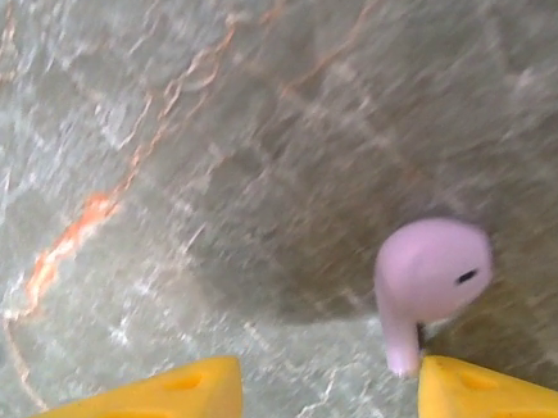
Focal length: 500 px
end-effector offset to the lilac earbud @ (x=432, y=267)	2 cm right, 3 cm up, 0 cm back.
